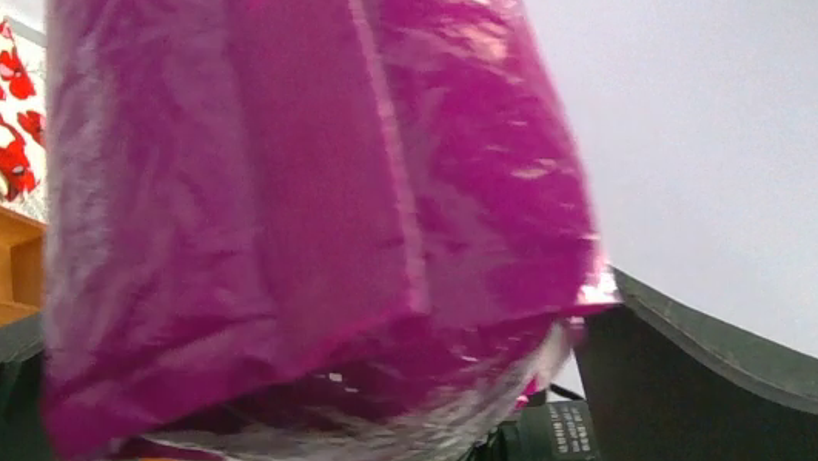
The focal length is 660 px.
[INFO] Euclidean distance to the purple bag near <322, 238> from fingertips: 7.9 centimeters
